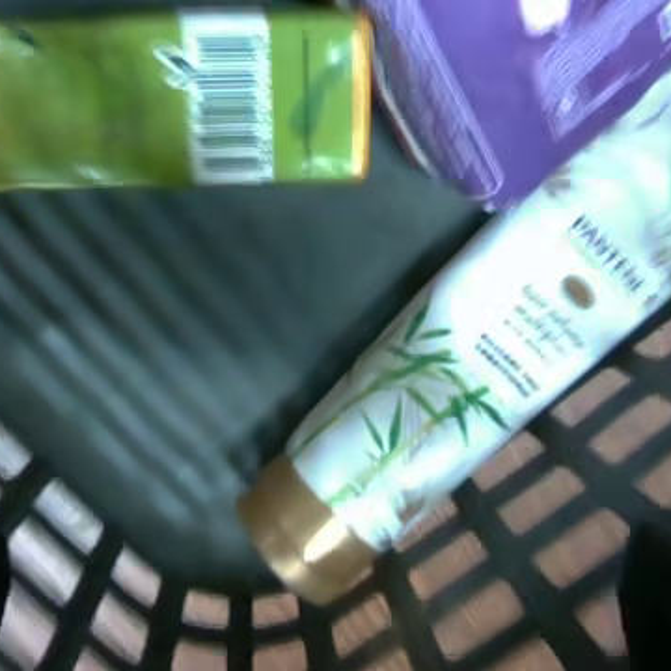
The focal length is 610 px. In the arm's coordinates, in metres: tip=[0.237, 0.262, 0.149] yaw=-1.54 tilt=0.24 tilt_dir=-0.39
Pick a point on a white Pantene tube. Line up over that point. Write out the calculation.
White Pantene tube: at (573, 267)
Where the gripper would land: (266, 343)
Error right in the picture ≈ 0.105 m
Error up in the picture ≈ 0.031 m
Picture right, in the arm's axes = (cos(yaw), sin(yaw)) = (cos(-1.54), sin(-1.54)) = (0.031, -1.000)
Picture up, in the arm's axes = (-sin(yaw), cos(yaw)) = (1.000, 0.031)
Move = error right * picture right + error up * picture up = 0.105 * (0.031, -1.000) + 0.031 * (1.000, 0.031) = (0.034, -0.104) m
Goal = tip + move = (0.237, 0.262) + (0.034, -0.104) = (0.271, 0.158) m
Distance to move = sqrt(0.034^2 + (-0.104)^2) = 0.109 m
Lined up before moving (within 0.02 m)? 0.109 >= 0.02, so no
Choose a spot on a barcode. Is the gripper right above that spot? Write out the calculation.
Barcode: at (224, 38)
Where the gripper would land: (266, 343)
Error right in the picture ≈ -0.012 m
Error up in the picture ≈ 0.091 m
Picture right, in the arm's axes = (cos(yaw), sin(yaw)) = (cos(-1.54), sin(-1.54)) = (0.031, -1.000)
Picture up, in the arm's axes = (-sin(yaw), cos(yaw)) = (1.000, 0.031)
Move = error right * picture right + error up * picture up = -0.012 * (0.031, -1.000) + 0.091 * (1.000, 0.031) = (0.091, 0.015) m
Goal = tip + move = (0.237, 0.262) + (0.091, 0.015) = (0.328, 0.277) m
Distance to move = sqrt(0.091^2 + 0.015^2) = 0.092 m
Lined up (within 0.02 m)? 0.092 >= 0.02, so no
